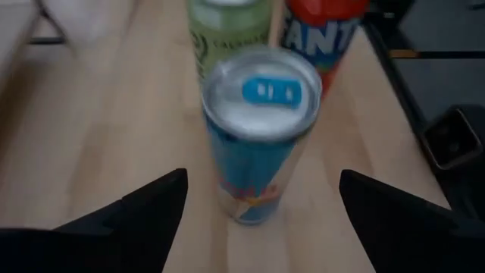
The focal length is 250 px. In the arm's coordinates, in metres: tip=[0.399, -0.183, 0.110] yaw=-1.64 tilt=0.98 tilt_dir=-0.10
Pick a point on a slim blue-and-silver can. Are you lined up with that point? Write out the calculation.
Slim blue-and-silver can: pixel (261, 144)
Where the gripper would land if lowered straight down: (252, 242)
Error right in the image: about -0.003 m
Error up in the image: about 0.007 m
Image right, in the arm's axes = (cos(yaw), sin(yaw)) = (cos(-1.64), sin(-1.64)) = (-0.069, -0.998)
Image up, in the arm's axes = (-sin(yaw), cos(yaw)) = (0.998, -0.069)
Move = error right * image right + error up * image up = -0.003 * (-0.069, -0.998) + 0.007 * (0.998, -0.069) = (0.007, 0.003) m
Goal = tip + move = (0.399, -0.183) + (0.007, 0.003) = (0.406, -0.180) m
Distance to move = sqrt(0.007^2 + 0.003^2) = 0.008 m
Lined up (within 0.02 m)? 0.008 < 0.02, so yes
